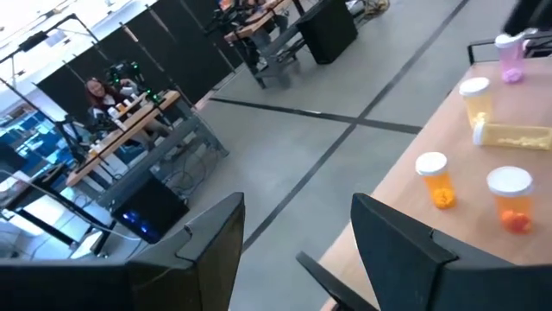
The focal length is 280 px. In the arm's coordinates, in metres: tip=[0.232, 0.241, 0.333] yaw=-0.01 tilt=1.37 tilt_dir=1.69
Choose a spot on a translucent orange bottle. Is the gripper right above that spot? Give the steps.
Translucent orange bottle: at (432, 160)
Where the gripper would land: below the image
Error right in the image: about 0.079 m
Error up in the image: about 0.139 m
Image right, in the arm's axes = (cos(yaw), sin(yaw)) = (cos(-0.01), sin(-0.01)) = (1.000, -0.010)
Image up, in the arm's axes = (-sin(yaw), cos(yaw)) = (0.010, 1.000)
Move = error right * image right + error up * image up = 0.079 * (1.000, -0.010) + 0.139 * (0.010, 1.000) = (0.080, 0.138) m
New position = tip + move = (0.232, 0.241) + (0.080, 0.138) = (0.312, 0.379) m
Length of the move = sqrt(0.080^2 + 0.138^2) = 0.160 m
Lined up (within 0.02 m)? 0.160 >= 0.02, so no
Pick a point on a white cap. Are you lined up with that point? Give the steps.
White cap: at (509, 180)
Where the gripper would land: below the image
Error right in the image: about 0.114 m
Error up in the image: about 0.089 m
Image right, in the arm's axes = (cos(yaw), sin(yaw)) = (cos(-0.01), sin(-0.01)) = (1.000, -0.010)
Image up, in the arm's axes = (-sin(yaw), cos(yaw)) = (0.010, 1.000)
Move = error right * image right + error up * image up = 0.114 * (1.000, -0.010) + 0.089 * (0.010, 1.000) = (0.115, 0.088) m
New position = tip + move = (0.232, 0.241) + (0.115, 0.088) = (0.347, 0.329) m
Length of the move = sqrt(0.115^2 + 0.088^2) = 0.145 m
Lined up (within 0.02 m)? 0.145 >= 0.02, so no
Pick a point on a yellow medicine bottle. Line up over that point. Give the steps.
Yellow medicine bottle: at (474, 86)
Where the gripper would land: below the image
Error right in the image: about 0.161 m
Error up in the image: about 0.217 m
Image right, in the arm's axes = (cos(yaw), sin(yaw)) = (cos(-0.01), sin(-0.01)) = (1.000, -0.010)
Image up, in the arm's axes = (-sin(yaw), cos(yaw)) = (0.010, 1.000)
Move = error right * image right + error up * image up = 0.161 * (1.000, -0.010) + 0.217 * (0.010, 1.000) = (0.163, 0.215) m
New position = tip + move = (0.232, 0.241) + (0.163, 0.215) = (0.395, 0.456) m
Length of the move = sqrt(0.163^2 + 0.215^2) = 0.270 m
Lined up to begin with (within 0.02 m)? 0.270 >= 0.02, so no
